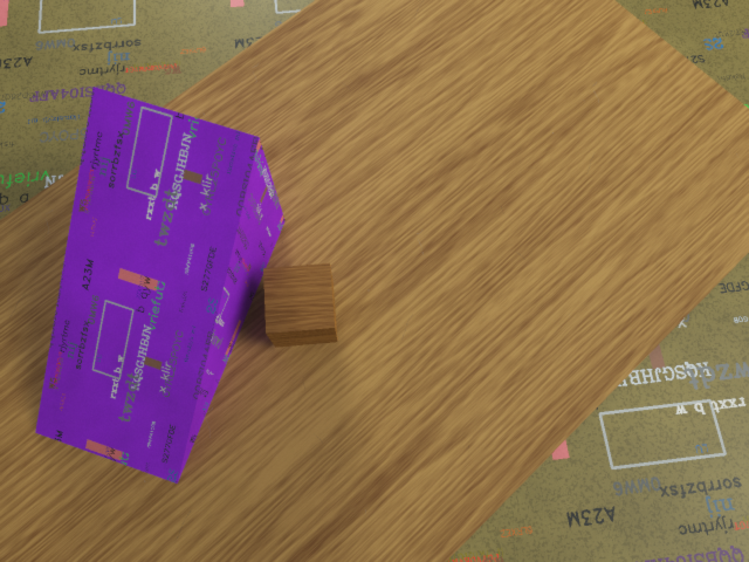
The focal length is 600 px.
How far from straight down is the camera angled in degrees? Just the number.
18
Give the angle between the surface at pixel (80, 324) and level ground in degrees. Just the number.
31
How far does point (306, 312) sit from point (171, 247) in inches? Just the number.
2.8
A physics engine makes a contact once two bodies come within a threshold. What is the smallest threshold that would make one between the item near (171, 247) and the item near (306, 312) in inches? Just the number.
0.3
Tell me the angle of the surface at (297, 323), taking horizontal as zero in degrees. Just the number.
1
